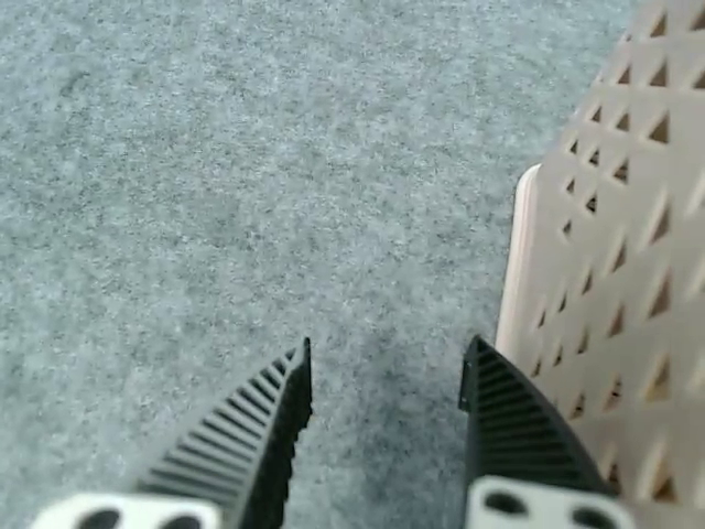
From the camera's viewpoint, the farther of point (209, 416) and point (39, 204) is point (39, 204).
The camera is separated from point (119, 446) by 16.0 centimetres.
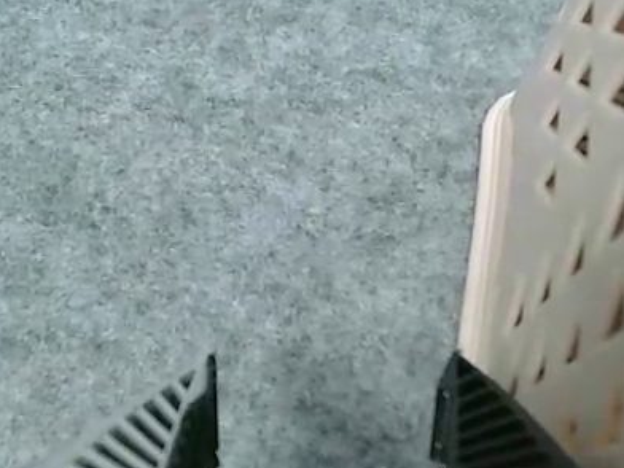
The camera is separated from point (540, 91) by 16.2 centimetres.
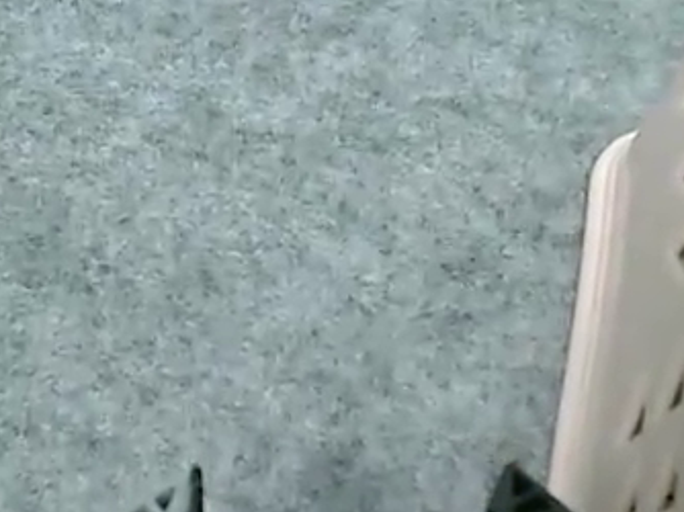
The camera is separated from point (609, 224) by 18.0 centimetres.
